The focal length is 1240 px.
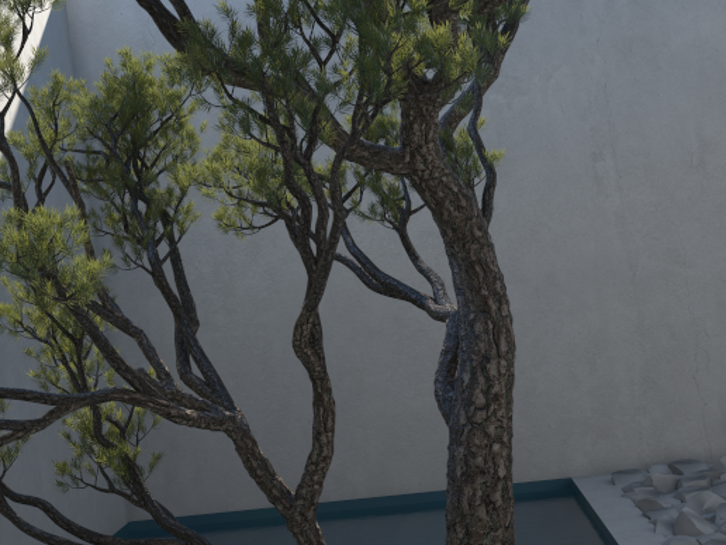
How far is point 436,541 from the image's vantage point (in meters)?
5.12

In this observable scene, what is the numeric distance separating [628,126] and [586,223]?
1.62 ft

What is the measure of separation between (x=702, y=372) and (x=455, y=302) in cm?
117

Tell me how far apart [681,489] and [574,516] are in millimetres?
443

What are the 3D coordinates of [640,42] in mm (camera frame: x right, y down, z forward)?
(1289, -1074, 5988)

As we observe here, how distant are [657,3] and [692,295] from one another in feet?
4.49

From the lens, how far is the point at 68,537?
5.10 metres

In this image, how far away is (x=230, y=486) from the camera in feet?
19.9

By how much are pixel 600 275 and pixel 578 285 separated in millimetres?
107

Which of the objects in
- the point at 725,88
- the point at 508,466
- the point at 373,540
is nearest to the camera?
the point at 508,466

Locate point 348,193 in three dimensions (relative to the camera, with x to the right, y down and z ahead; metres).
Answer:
(-0.05, -0.24, 3.87)

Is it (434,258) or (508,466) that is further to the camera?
(434,258)

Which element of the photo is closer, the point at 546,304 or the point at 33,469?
the point at 33,469

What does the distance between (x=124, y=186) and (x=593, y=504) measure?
8.64 ft

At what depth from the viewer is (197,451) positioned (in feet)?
20.0

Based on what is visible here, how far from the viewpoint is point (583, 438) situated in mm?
5997

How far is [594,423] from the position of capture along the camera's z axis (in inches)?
236

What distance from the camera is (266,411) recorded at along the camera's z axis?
19.9ft

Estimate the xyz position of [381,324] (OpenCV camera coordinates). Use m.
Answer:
(0.09, 0.25, 6.05)

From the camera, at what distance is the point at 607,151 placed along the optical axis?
6.00 metres

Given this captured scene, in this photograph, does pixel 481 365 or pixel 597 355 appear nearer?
pixel 481 365

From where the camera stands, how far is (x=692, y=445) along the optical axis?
5971 millimetres

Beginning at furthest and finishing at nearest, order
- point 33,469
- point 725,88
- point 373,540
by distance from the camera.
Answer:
point 725,88 → point 373,540 → point 33,469
